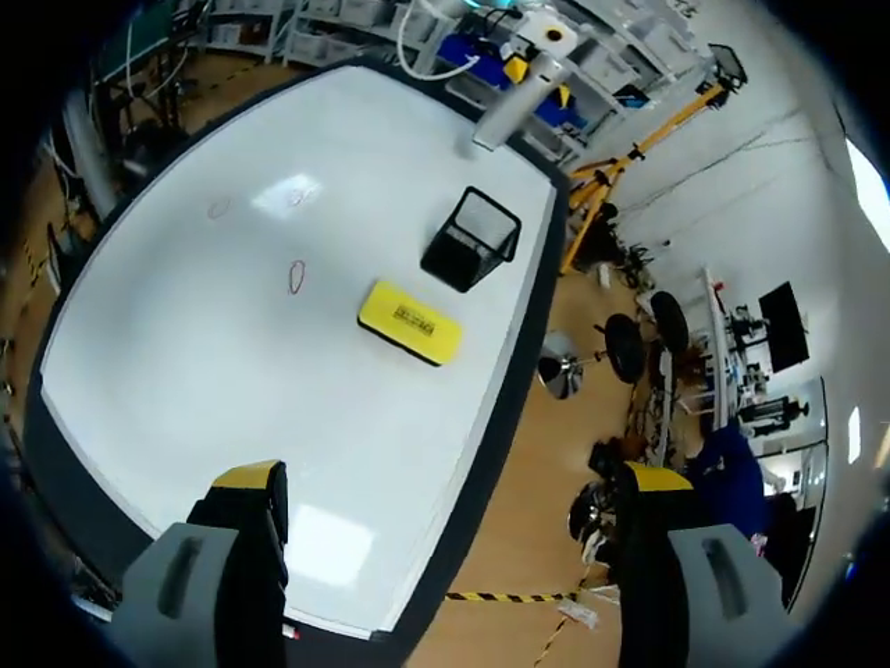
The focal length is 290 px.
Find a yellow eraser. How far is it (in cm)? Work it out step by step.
Pixel: (391, 312)
Edges: (367, 299), (457, 350)
Apparent size = sqrt((457 - 367)^2 + (350 - 299)^2) = 103 px
Actual size: about 11.0 cm
Distance from the camera = focal length * actual size / apparent size = 290 * 11.0 / 103 = 31.0 cm
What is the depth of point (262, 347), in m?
0.250
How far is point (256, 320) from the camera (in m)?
0.253
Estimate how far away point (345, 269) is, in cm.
31.3
